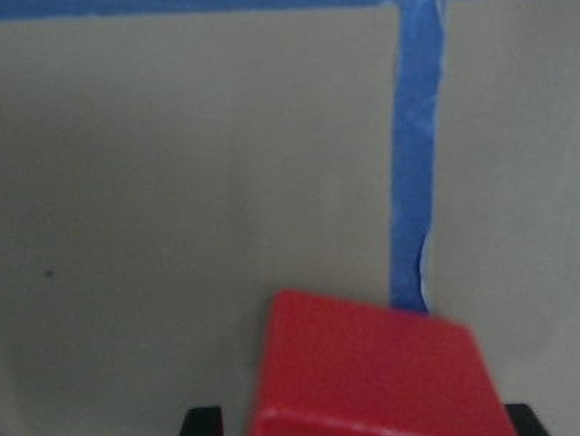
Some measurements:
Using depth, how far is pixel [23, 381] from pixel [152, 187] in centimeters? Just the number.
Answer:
6.0
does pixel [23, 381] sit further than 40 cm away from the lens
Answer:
no
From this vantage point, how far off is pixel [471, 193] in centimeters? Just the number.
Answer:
16.2
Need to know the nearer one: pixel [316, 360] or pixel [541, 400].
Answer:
pixel [316, 360]
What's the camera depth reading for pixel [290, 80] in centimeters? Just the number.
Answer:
15.2
